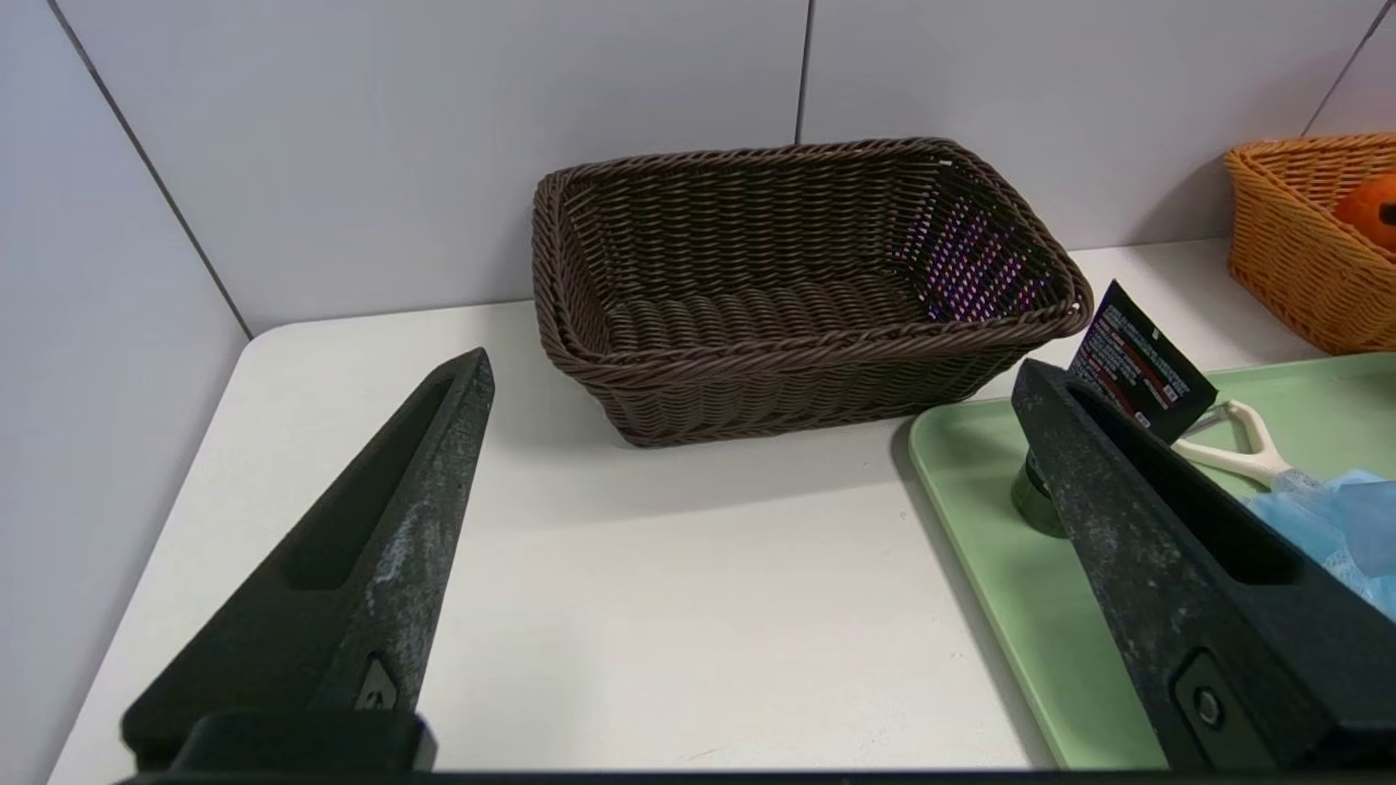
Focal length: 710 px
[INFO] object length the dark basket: 29.6 cm.
